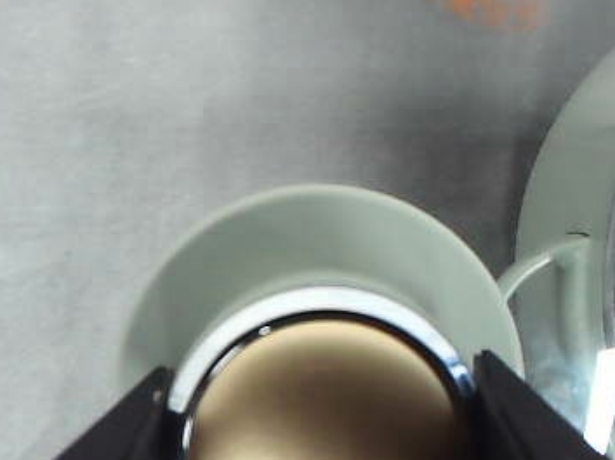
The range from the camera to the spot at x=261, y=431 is 106 millimeters.
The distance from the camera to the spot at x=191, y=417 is 109 millimeters.
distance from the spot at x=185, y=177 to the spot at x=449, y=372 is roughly 297 millimeters
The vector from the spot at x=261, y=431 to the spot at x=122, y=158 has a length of 306 millimeters.
